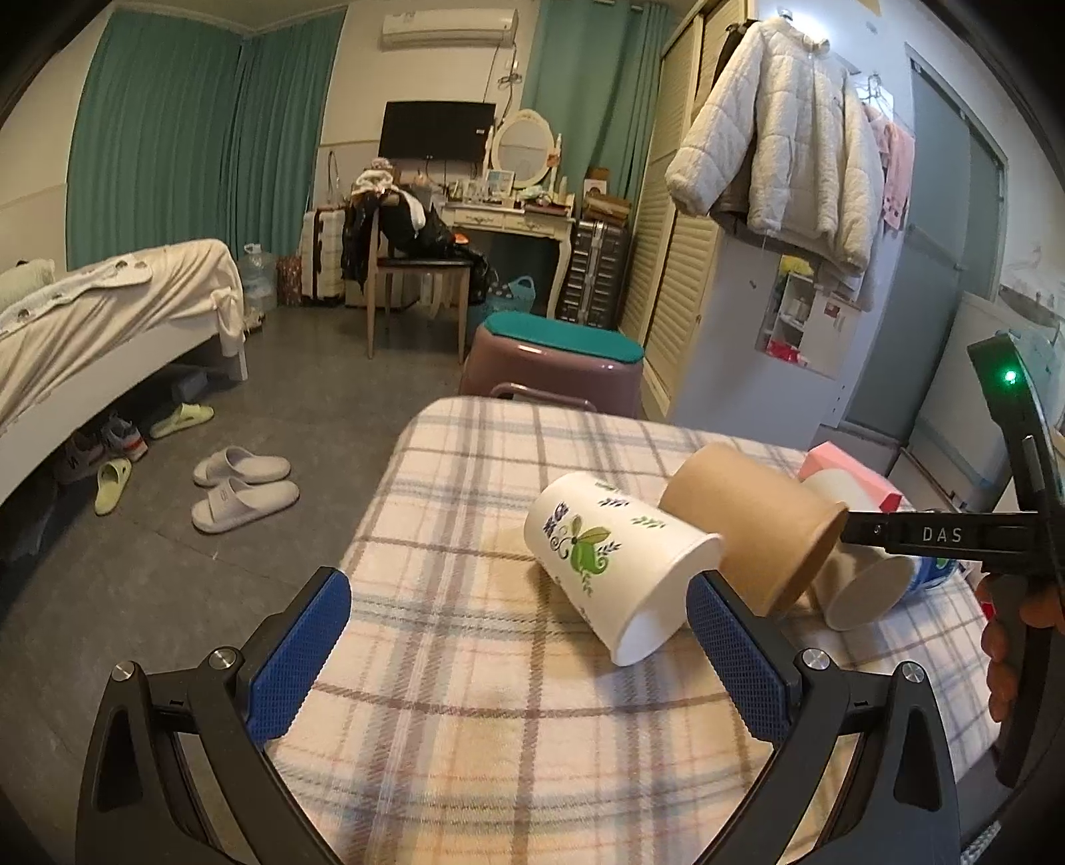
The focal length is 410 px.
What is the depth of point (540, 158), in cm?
204.5
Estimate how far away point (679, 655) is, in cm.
18.0
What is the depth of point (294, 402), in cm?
133.4
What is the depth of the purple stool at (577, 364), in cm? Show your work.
Real size ≈ 31.7 cm
Endpoints: (471, 350), (642, 373)
Apparent size = √((642 - 471)² + (373 - 350)²) = 173 px
Distance from the camera = focal length · real size / apparent size = 410 · 31.7 / 173 = 75.1 cm
